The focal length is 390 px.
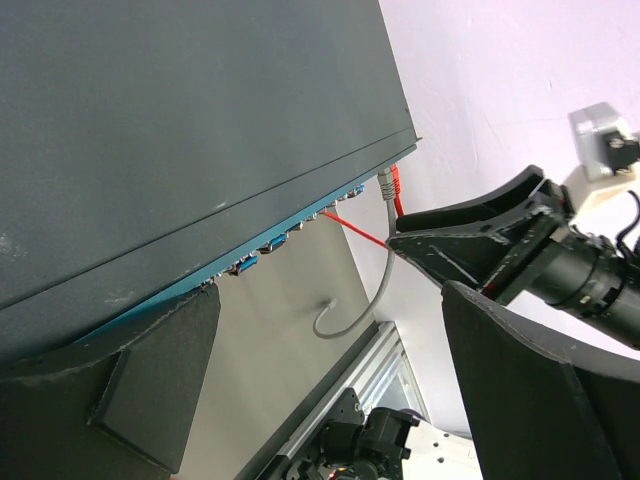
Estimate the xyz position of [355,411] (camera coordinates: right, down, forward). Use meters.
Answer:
(0.053, 0.295, 0.673)

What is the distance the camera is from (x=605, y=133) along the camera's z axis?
0.780 ft

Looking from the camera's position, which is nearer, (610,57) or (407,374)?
(610,57)

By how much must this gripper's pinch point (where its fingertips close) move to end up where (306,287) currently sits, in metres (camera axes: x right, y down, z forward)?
(-0.032, 0.059, 0.506)

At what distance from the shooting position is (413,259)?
0.32m

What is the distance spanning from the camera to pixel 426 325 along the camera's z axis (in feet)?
2.70

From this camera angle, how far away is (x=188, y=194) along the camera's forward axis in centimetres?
13.8

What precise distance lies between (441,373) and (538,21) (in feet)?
2.21

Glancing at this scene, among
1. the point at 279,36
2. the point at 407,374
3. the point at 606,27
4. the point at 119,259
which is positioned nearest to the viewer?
the point at 119,259

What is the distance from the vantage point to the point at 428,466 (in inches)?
19.13

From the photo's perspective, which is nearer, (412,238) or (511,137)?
(412,238)

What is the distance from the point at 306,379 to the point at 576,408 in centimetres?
58.4

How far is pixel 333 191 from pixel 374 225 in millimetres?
573

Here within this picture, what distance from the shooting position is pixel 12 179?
3.70 inches

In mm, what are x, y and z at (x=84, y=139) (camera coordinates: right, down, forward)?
(-68, -29, 110)

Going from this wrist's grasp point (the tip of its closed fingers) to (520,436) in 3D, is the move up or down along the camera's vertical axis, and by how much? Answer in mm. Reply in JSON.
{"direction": "down", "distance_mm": 25}

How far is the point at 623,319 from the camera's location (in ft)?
0.90

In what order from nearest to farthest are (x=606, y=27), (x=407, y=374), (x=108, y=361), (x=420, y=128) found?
(x=108, y=361)
(x=606, y=27)
(x=420, y=128)
(x=407, y=374)

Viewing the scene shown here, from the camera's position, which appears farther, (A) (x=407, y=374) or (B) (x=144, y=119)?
(A) (x=407, y=374)

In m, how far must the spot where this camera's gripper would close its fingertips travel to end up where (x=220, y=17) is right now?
0.12

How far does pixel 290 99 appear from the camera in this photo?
0.20 m

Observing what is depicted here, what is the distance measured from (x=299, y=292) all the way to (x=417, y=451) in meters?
0.28

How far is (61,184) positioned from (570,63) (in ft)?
2.21

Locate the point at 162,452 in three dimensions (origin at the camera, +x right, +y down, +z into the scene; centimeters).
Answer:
(-4.3, 5.6, 10.3)

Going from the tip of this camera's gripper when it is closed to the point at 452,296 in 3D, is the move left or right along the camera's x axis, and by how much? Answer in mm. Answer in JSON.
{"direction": "right", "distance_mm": 44}

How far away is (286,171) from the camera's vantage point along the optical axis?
0.617 feet

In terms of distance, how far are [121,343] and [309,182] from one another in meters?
0.13
